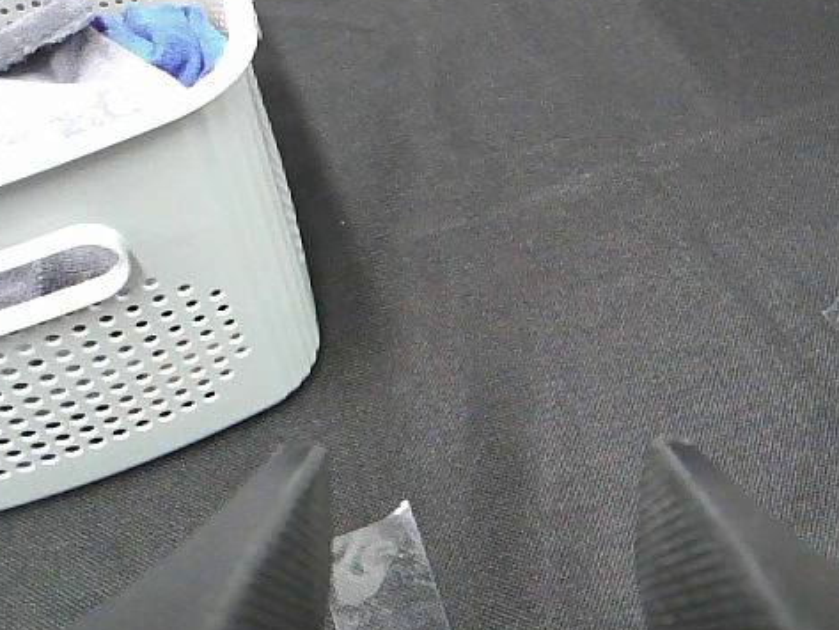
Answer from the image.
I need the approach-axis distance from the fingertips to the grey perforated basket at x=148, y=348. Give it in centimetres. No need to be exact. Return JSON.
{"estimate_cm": 23}
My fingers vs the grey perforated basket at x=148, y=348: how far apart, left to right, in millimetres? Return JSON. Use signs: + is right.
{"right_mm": -136}
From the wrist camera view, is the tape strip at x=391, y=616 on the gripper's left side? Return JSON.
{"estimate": true}
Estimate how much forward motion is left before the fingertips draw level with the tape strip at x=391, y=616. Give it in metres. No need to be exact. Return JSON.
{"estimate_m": 0.20}
